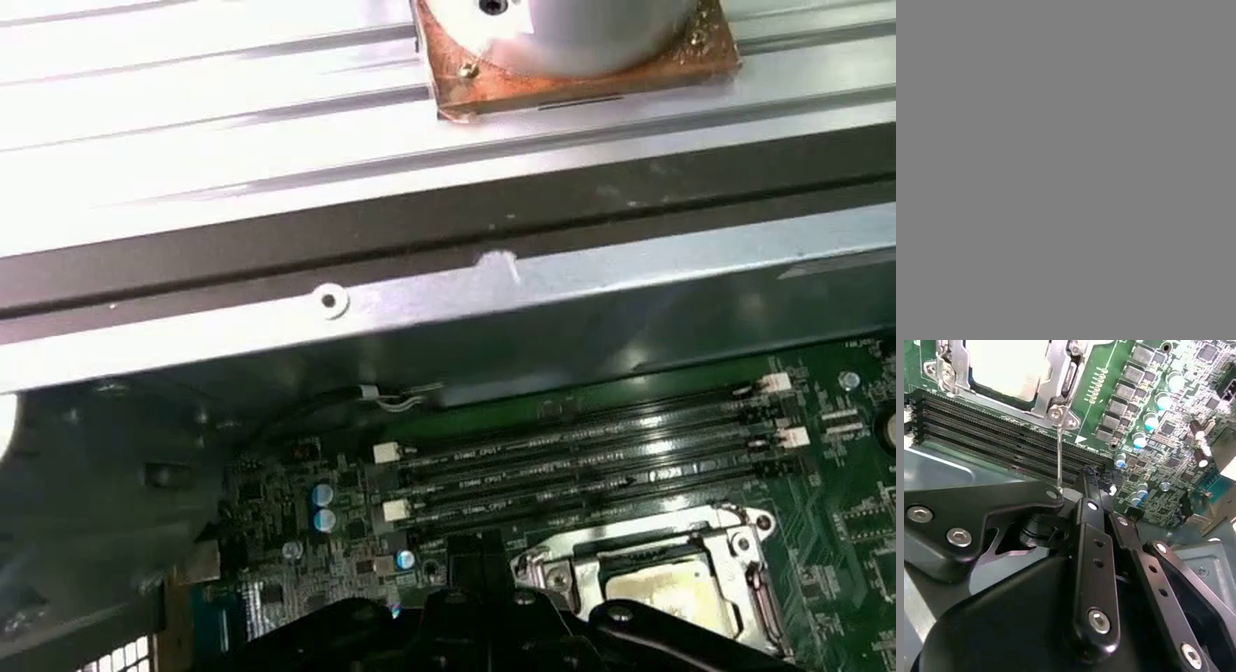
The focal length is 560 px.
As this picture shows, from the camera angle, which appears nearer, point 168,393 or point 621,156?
point 168,393

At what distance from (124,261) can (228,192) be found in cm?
20.7

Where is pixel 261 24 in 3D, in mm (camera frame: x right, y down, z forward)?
(-98, -169, 293)

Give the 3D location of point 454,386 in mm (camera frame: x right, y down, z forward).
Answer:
(3, 15, 191)

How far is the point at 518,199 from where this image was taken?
7.5 centimetres

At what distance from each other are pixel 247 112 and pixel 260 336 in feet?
0.806

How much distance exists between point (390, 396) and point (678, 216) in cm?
12.7

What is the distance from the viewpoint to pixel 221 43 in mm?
289

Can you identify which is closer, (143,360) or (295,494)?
(143,360)

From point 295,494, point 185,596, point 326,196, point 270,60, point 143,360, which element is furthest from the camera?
point 270,60

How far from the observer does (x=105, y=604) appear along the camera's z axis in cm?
13.8

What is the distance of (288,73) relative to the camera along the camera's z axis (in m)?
0.284

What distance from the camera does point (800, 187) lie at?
0.254 feet

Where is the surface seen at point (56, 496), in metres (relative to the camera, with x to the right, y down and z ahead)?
(-0.070, 0.028, 0.099)

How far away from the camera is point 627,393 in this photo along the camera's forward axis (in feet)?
0.719

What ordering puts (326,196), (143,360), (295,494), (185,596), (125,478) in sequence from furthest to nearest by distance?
(326,196)
(295,494)
(185,596)
(125,478)
(143,360)

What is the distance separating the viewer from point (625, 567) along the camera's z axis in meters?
0.198

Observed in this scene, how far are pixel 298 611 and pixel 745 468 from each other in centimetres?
17.6

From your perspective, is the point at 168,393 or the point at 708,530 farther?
the point at 708,530

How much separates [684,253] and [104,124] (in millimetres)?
298

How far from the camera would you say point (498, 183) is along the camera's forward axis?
0.249 feet

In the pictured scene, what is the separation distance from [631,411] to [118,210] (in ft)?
0.810

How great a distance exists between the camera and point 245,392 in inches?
5.69
